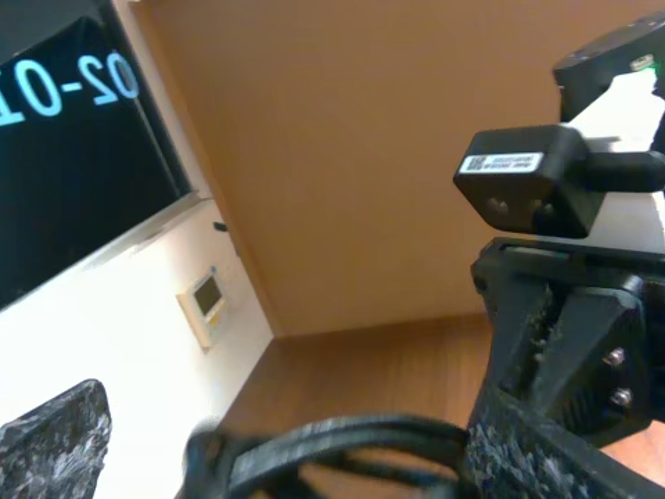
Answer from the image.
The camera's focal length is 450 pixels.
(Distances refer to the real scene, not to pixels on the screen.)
Operator: Compute the norm of the vector from the spot at pixel (214, 53) to the spot at pixel (504, 133). Write numbers in words.
Robot: Eight hundred nineteen millimetres
Operator: Compute the norm of the vector from the spot at pixel (315, 309) to the spot at pixel (208, 93). Write numbers in words.
Robot: Five hundred twenty-four millimetres
Operator: Compute the norm of the vector from the spot at pixel (137, 89) to the spot at pixel (338, 313). Write numbers in words.
Robot: Six hundred forty-four millimetres
Operator: Estimate the extra distance from the camera to the spot at pixel (315, 309) compared with the spot at pixel (214, 53). Write numbers in words.
Robot: One hundred eighty-five millimetres
Operator: How far is the spot at pixel (208, 93) from me, looking through this camera? Write numbers in words.
Robot: Eight hundred ninety-nine millimetres
